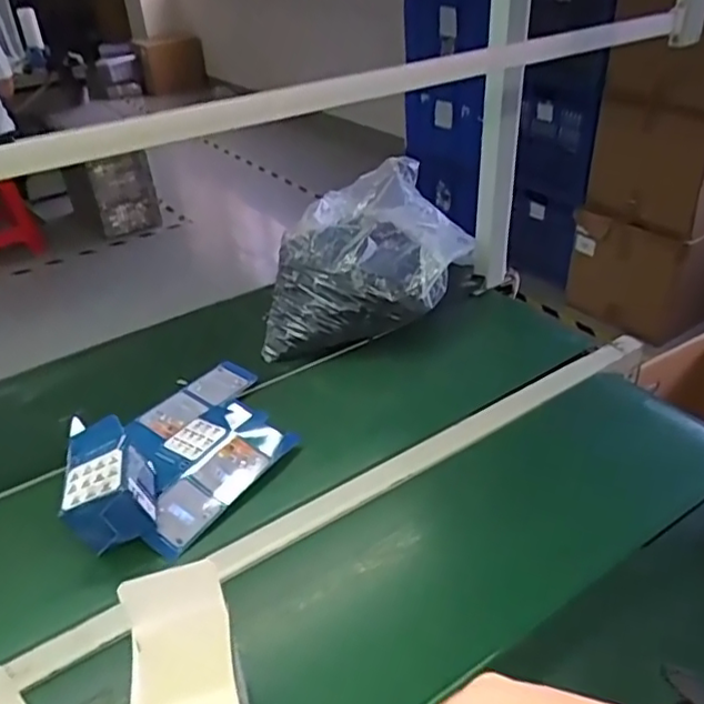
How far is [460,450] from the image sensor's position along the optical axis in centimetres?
90.9

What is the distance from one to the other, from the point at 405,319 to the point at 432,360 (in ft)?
0.351

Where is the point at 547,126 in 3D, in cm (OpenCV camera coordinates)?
(64.2, -74.0, 213.8)

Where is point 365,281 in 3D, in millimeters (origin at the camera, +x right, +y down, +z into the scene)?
(21, -109, 1007)

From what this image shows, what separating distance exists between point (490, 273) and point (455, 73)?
0.629m

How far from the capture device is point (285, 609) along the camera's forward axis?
733mm

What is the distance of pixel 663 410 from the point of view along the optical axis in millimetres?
979

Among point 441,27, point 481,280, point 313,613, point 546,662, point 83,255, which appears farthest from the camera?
point 83,255

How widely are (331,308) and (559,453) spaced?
0.404 metres

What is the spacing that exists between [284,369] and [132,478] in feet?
1.110

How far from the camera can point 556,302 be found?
7.479ft

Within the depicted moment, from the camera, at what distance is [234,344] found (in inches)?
40.95

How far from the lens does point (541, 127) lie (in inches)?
84.42

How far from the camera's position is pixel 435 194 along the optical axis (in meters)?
2.600

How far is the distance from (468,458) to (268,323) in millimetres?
385

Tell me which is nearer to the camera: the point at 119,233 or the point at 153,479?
the point at 153,479

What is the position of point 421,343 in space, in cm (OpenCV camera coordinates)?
(11.8, -1.4, 110.6)

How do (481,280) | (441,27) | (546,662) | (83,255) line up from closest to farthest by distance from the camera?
(546,662), (481,280), (441,27), (83,255)

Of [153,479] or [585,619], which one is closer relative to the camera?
[585,619]

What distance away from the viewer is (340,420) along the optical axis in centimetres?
100.8

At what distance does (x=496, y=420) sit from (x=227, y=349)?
430 mm

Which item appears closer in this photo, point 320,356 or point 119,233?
point 320,356

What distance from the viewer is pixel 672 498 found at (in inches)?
38.34
